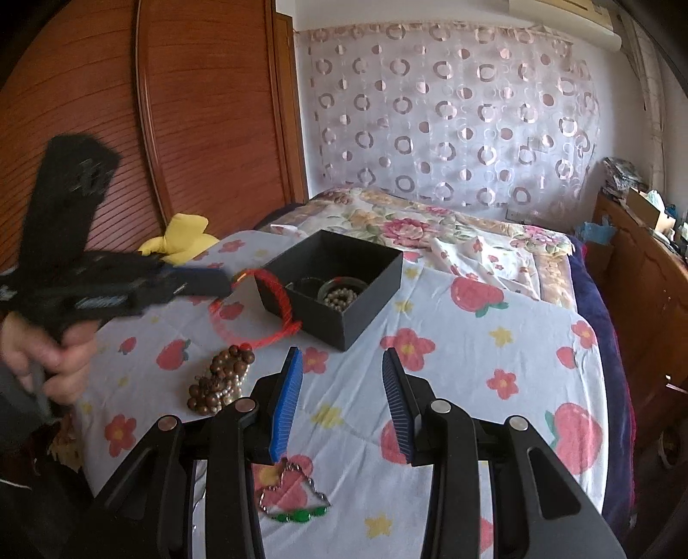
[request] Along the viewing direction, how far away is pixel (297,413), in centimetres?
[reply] 21.4 centimetres.
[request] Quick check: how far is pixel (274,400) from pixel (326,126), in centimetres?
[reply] 233.3 centimetres.
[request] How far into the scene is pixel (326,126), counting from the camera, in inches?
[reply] 76.0 inches.
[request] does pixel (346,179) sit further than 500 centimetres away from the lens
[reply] Nope.
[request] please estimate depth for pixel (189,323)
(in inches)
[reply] 12.5 inches.
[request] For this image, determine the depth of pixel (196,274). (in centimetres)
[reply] 15.5 centimetres.
